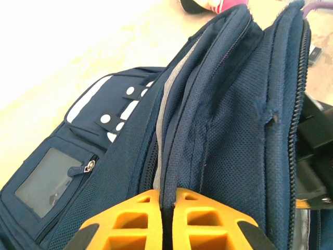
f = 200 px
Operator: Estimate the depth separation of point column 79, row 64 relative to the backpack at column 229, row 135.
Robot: approx. 428 millimetres
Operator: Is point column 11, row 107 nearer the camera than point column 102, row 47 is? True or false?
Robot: true
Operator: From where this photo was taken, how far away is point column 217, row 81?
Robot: approx. 93 millimetres
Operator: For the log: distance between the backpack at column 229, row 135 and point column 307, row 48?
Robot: approx. 49 millimetres
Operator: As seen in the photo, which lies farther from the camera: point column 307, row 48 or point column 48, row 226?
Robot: point column 48, row 226
